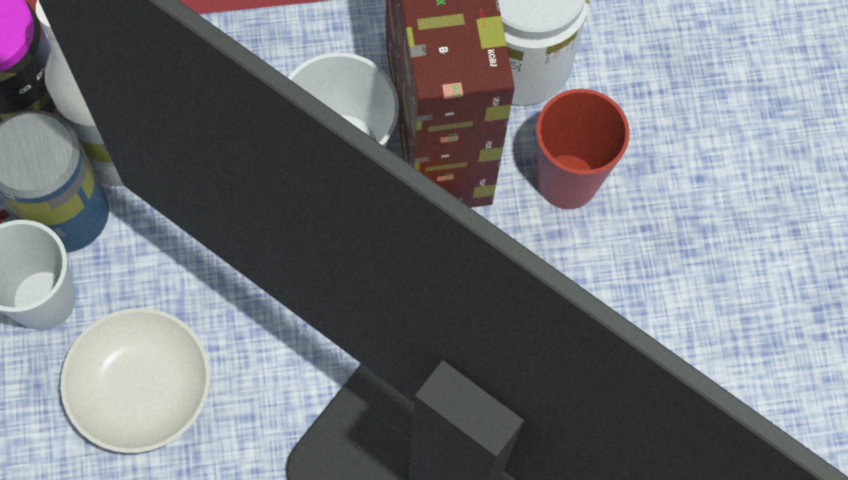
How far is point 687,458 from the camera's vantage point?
0.652 meters

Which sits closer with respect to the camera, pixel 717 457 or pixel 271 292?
pixel 717 457

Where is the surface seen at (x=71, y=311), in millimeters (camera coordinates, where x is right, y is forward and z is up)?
(-264, 1084, -54)

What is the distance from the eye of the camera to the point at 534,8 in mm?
1044

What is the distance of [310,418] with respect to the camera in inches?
41.90

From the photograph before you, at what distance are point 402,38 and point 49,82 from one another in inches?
9.59

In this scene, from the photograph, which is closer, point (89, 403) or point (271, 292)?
point (271, 292)

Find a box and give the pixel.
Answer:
[451, 91]

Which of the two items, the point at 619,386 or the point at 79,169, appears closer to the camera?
the point at 619,386

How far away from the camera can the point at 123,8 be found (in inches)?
26.03

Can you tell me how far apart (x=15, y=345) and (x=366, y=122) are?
316 mm

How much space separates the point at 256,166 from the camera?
0.729 meters

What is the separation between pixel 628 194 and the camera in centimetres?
113.0

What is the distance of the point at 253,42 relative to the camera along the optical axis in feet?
3.829

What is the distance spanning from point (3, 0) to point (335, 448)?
1.295 ft

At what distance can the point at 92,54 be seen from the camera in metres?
0.762

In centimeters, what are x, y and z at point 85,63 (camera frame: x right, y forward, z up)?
(-18.4, 78.7, 9.6)

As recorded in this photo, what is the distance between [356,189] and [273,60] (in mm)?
533
